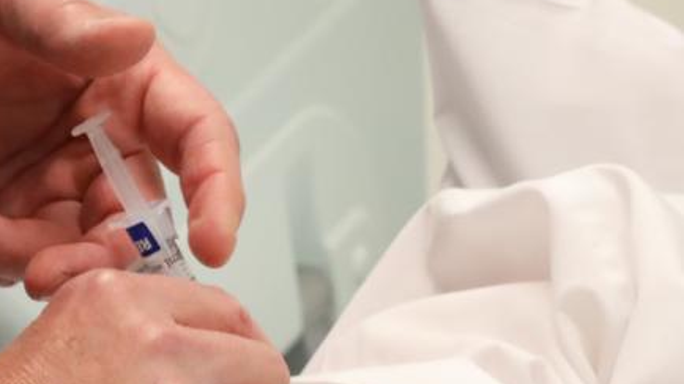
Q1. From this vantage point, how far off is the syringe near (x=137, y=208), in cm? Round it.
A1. The camera is 67 centimeters from the syringe near (x=137, y=208).

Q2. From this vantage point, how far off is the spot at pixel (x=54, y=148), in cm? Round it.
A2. The camera is 73 centimeters from the spot at pixel (x=54, y=148).

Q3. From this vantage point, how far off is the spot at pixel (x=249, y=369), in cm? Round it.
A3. The camera is 64 centimeters from the spot at pixel (x=249, y=369).

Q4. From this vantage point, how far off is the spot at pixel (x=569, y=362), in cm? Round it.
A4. The camera is 71 centimeters from the spot at pixel (x=569, y=362).

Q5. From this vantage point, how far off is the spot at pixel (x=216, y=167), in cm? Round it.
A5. The camera is 67 centimeters from the spot at pixel (x=216, y=167).

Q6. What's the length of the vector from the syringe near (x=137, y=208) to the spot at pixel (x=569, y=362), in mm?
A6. Around 145 millimeters, point to point.

